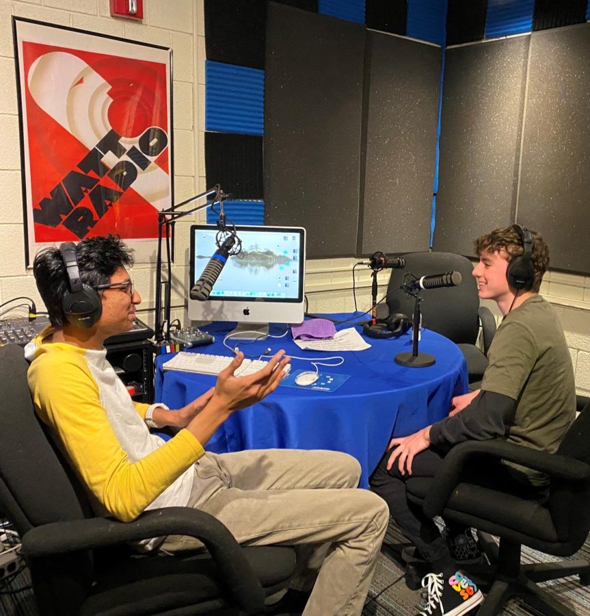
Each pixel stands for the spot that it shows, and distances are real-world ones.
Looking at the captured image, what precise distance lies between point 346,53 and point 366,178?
0.78m

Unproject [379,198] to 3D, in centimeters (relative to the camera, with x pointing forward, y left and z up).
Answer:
(391, -58, 75)

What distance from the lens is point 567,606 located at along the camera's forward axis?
199 cm

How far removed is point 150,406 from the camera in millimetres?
1789

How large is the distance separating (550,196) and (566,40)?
89cm

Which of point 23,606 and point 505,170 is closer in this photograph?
point 23,606

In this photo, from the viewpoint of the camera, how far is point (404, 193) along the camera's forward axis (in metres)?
4.02

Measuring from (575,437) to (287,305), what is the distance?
131cm

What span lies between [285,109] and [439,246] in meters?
1.59

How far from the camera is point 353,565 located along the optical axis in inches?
59.6

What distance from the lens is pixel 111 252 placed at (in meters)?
1.46

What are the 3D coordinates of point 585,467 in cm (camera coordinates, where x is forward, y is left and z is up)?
(156, -79, -44)

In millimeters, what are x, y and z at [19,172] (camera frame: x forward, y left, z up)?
(2525, 1218, 597)

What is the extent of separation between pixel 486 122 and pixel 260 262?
218cm

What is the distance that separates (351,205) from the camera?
378 centimetres

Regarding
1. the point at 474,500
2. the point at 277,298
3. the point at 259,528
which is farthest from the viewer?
the point at 277,298

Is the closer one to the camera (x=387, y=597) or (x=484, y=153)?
(x=387, y=597)

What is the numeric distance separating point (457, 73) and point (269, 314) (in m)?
2.50

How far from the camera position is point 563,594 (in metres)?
2.07

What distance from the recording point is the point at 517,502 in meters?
1.71

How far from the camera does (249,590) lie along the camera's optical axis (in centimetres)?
133

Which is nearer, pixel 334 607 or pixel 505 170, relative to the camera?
pixel 334 607

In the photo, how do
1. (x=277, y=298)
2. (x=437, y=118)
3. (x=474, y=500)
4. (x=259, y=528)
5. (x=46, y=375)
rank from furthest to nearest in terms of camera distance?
(x=437, y=118) → (x=277, y=298) → (x=474, y=500) → (x=259, y=528) → (x=46, y=375)
